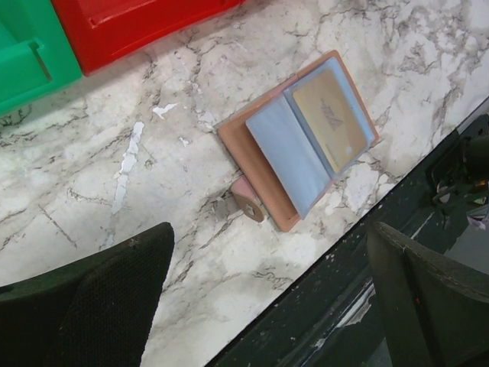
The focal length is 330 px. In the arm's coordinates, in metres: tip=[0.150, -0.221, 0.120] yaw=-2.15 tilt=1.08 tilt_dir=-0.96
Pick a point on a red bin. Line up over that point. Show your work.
Red bin: pixel (110, 27)
Spot straight below the gripper: (186, 224)
Gap right in the picture ≈ -0.061 m
Gap up in the picture ≈ 0.106 m
Picture right, in the arm's axes = (cos(yaw), sin(yaw)) = (cos(-2.15), sin(-2.15)) = (-0.547, -0.837)
Picture up, in the arm's axes = (-sin(yaw), cos(yaw)) = (0.837, -0.547)
Move = gap right × picture right + gap up × picture up = -0.061 × (-0.547, -0.837) + 0.106 × (0.837, -0.547) = (0.122, -0.007) m
Target = tip + move = (0.150, -0.221) + (0.122, -0.007) = (0.272, -0.228) m
Length of the move = √(0.122² + (-0.007)²) = 0.122 m
Lined up already (within 0.02 m)? 0.122 ≥ 0.02, so no
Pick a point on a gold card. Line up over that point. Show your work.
Gold card: pixel (322, 101)
Spot straight below the gripper: (186, 224)
Gap right in the picture ≈ 0.119 m
Gap up in the picture ≈ 0.112 m
Picture right, in the arm's axes = (cos(yaw), sin(yaw)) = (cos(-2.15), sin(-2.15)) = (-0.547, -0.837)
Picture up, in the arm's axes = (-sin(yaw), cos(yaw)) = (0.837, -0.547)
Move = gap right × picture right + gap up × picture up = 0.119 × (-0.547, -0.837) + 0.112 × (0.837, -0.547) = (0.029, -0.161) m
Target = tip + move = (0.150, -0.221) + (0.029, -0.161) = (0.179, -0.382) m
Length of the move = √(0.029² + (-0.161)²) = 0.164 m
Lined up already (within 0.02 m)? 0.164 ≥ 0.02, so no
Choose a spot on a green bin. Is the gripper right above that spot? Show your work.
Green bin: pixel (18, 64)
Spot straight below the gripper: (186, 224)
Gap right in the picture ≈ -0.097 m
Gap up in the picture ≈ 0.075 m
Picture right, in the arm's axes = (cos(yaw), sin(yaw)) = (cos(-2.15), sin(-2.15)) = (-0.547, -0.837)
Picture up, in the arm's axes = (-sin(yaw), cos(yaw)) = (0.837, -0.547)
Move = gap right × picture right + gap up × picture up = -0.097 × (-0.547, -0.837) + 0.075 × (0.837, -0.547) = (0.116, 0.040) m
Target = tip + move = (0.150, -0.221) + (0.116, 0.040) = (0.266, -0.181) m
Length of the move = √(0.116² + 0.040²) = 0.123 m
Lined up (within 0.02 m)? 0.123 ≥ 0.02, so no
